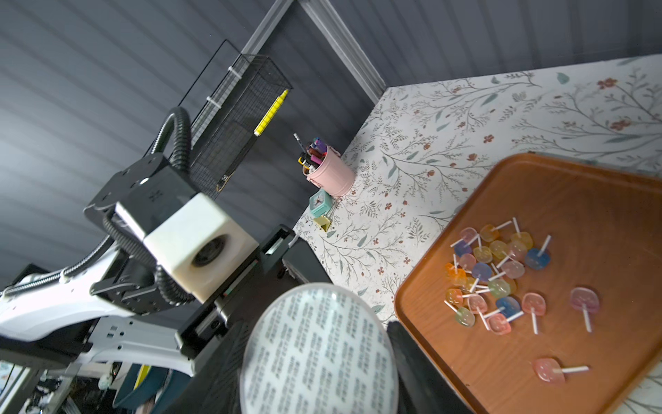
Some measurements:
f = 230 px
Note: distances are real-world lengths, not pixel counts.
distance from the spot at column 329, row 179 to the spot at column 568, row 72 is roughly 46.1 cm
The scene depth at the spot at column 568, row 72 is 38.2 cm.
The spot at column 336, row 128 sits 77.8 cm from the camera.
Looking through the camera, the spot at column 236, row 254 is about 12.2 cm away.
The distance from the spot at column 426, row 208 to the spot at column 236, row 254 is 39.8 cm.
